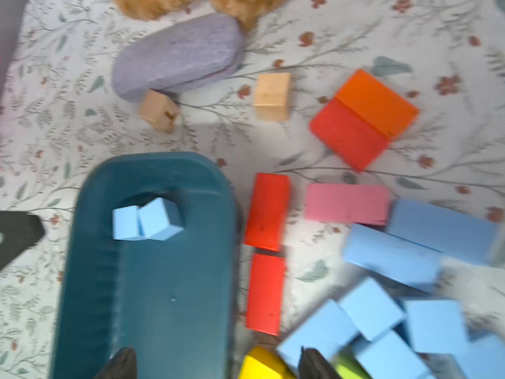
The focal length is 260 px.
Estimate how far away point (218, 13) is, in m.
0.27
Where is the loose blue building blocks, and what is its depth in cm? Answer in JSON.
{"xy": [371, 308], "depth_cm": 18.5}
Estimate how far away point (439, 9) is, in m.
0.22
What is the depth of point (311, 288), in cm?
22.6
